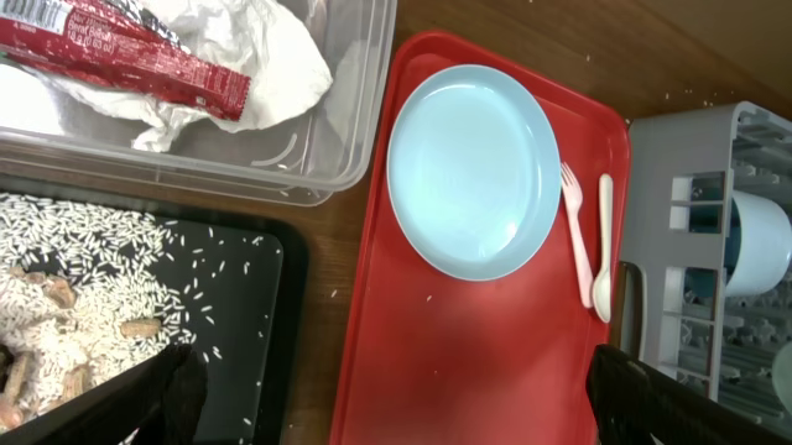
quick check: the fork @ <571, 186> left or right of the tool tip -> right
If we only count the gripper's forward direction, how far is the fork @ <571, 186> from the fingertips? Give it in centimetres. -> ~31.3 centimetres
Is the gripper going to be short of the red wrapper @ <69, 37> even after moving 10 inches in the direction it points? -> nope
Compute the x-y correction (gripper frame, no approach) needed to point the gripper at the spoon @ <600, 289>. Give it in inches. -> right: 8.4 inches / down: 6.9 inches
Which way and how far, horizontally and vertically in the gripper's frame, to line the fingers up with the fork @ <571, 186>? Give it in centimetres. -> right: 17.7 centimetres / down: 7.3 centimetres
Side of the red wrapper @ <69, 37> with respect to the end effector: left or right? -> left
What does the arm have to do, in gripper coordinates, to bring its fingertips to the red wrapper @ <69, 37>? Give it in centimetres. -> left: 16.7 centimetres / up: 6.8 centimetres / forward: 15.4 centimetres
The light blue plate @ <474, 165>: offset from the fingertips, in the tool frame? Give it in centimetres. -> right: 7.1 centimetres / down: 4.0 centimetres / forward: 28.1 centimetres
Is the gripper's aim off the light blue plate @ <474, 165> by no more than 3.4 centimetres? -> nope
